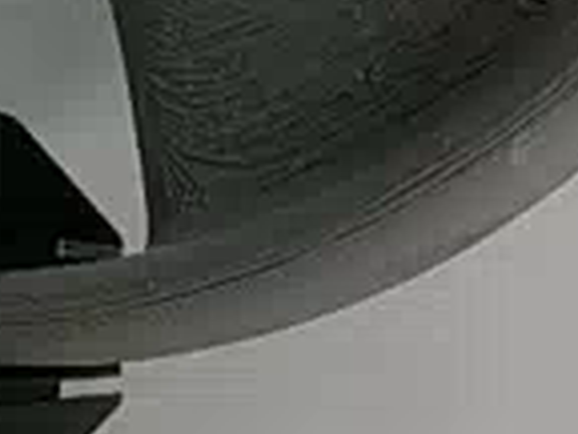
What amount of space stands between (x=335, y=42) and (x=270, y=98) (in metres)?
0.014

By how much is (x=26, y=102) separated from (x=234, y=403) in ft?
0.488

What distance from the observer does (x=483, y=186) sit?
0.375 ft

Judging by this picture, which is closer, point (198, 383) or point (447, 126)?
point (447, 126)

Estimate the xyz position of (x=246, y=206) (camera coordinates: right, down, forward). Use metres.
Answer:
(-0.006, -0.001, 0.148)

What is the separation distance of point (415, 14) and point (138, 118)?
51 mm

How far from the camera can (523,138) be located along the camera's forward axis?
0.371ft

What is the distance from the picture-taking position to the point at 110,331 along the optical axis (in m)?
0.125

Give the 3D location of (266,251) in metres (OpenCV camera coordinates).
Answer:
(-0.002, 0.005, 0.118)

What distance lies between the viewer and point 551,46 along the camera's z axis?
0.115 meters

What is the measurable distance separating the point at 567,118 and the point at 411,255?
0.028 meters

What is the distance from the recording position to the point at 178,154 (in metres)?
0.154

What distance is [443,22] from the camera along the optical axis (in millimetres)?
141

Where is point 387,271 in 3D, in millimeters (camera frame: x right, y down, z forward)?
(14, 7, 118)

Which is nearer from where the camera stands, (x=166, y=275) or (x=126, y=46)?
(x=166, y=275)

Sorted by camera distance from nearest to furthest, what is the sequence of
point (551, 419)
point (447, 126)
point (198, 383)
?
point (447, 126)
point (551, 419)
point (198, 383)

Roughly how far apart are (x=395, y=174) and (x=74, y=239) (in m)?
0.059

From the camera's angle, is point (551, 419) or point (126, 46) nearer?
point (126, 46)

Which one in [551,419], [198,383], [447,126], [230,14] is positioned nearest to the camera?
[447,126]

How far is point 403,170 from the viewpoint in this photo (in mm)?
115

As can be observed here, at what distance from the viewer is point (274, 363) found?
36.7 centimetres

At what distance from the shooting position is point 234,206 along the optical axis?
149 mm
